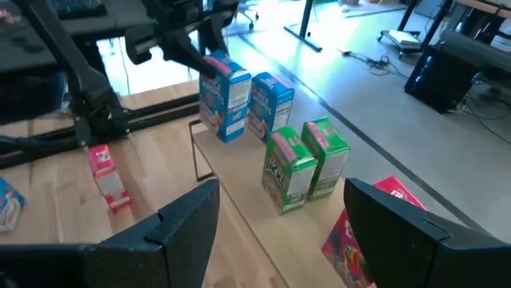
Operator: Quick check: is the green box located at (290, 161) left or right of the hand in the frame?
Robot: Right
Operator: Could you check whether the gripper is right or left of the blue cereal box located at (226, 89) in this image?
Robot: Right
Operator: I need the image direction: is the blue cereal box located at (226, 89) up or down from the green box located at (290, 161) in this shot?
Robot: Up
